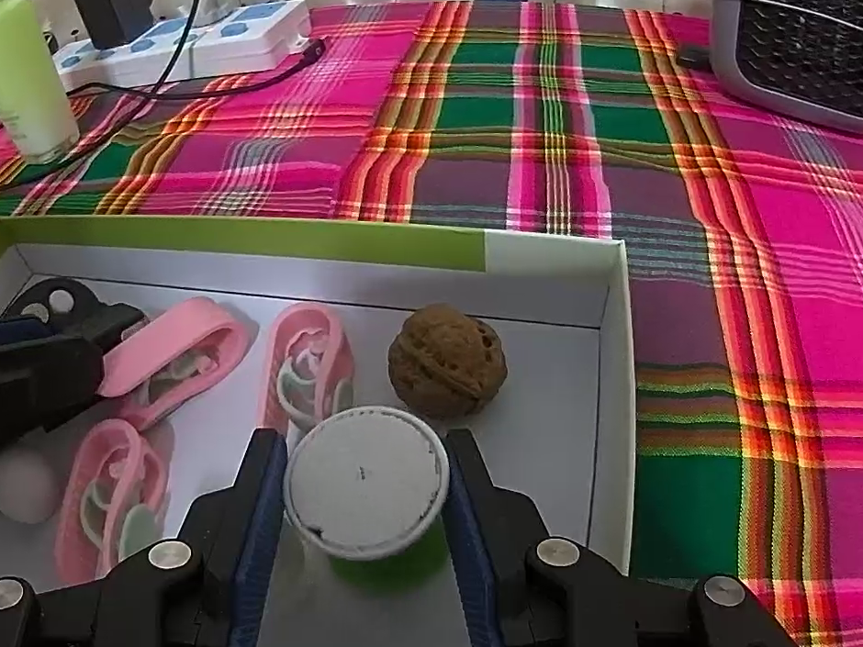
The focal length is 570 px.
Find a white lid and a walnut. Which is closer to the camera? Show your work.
White lid: pixel (365, 483), depth ≈ 10.4 cm
Walnut: pixel (448, 364), depth ≈ 13.3 cm
Comparison: 10.4 < 13.3
Closer: white lid
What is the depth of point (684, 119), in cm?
23.2
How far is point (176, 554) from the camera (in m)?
0.077
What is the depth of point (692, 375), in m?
0.143
